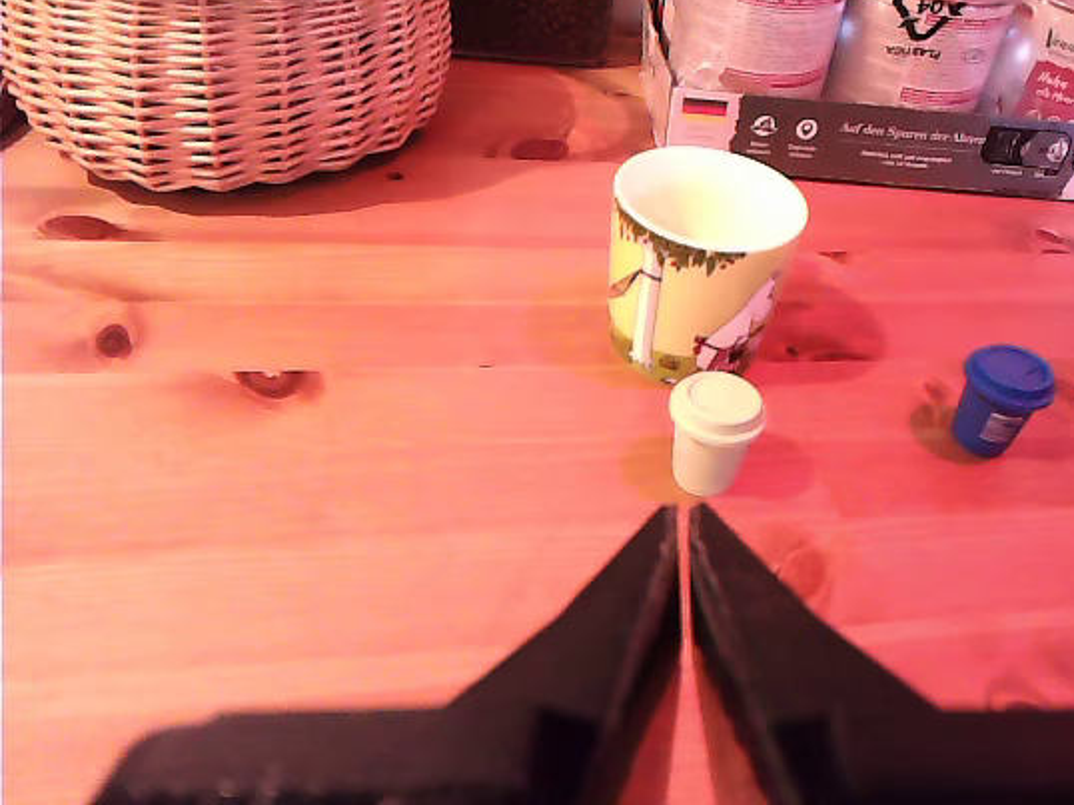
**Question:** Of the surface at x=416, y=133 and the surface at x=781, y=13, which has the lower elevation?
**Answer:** the surface at x=416, y=133

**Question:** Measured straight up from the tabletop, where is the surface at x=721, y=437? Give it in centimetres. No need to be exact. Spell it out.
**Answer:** three centimetres

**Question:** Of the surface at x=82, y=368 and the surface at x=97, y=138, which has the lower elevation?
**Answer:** the surface at x=82, y=368

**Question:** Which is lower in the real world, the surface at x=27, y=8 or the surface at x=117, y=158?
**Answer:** the surface at x=117, y=158

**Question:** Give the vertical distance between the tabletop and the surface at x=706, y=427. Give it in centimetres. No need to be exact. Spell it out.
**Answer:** three centimetres

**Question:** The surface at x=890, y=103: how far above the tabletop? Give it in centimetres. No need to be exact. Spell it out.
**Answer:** four centimetres

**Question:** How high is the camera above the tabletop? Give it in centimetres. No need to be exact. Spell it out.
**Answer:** twenty-seven centimetres

